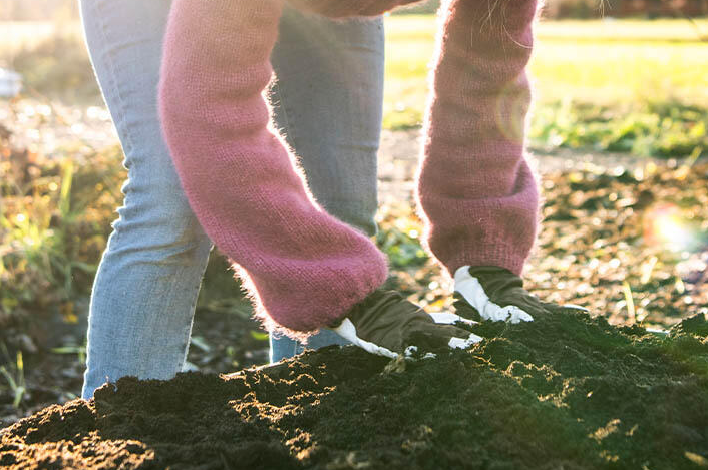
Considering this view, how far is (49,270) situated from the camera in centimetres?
311

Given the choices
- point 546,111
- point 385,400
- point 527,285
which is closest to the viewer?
point 385,400

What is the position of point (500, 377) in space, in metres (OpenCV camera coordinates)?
(0.23, 0.22, 1.39)

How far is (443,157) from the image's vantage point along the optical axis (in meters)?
1.89

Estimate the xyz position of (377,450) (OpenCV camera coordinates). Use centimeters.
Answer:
(3, 30, 122)

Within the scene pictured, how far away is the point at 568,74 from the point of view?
1030 centimetres

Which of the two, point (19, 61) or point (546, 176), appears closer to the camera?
point (546, 176)

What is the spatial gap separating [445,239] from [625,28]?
23.9m

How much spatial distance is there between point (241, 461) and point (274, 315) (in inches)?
14.6

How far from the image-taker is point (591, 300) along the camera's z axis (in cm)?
311

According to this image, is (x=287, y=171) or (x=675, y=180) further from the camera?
(x=675, y=180)

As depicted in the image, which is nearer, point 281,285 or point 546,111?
point 281,285

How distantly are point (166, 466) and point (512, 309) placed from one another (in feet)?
2.56

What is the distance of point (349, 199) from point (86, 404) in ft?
2.75

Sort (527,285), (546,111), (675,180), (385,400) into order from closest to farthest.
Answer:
(385,400)
(527,285)
(675,180)
(546,111)

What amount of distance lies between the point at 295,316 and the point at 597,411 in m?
0.52

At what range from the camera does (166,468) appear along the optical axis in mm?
1206

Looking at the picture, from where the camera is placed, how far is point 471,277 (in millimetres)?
1883

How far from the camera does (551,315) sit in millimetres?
1696

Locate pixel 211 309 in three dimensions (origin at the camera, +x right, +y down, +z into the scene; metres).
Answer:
(-0.52, 0.27, 3.19)

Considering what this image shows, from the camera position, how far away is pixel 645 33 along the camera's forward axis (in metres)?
20.6

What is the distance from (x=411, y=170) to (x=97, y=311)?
3853 millimetres

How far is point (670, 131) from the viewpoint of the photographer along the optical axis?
19.7 ft
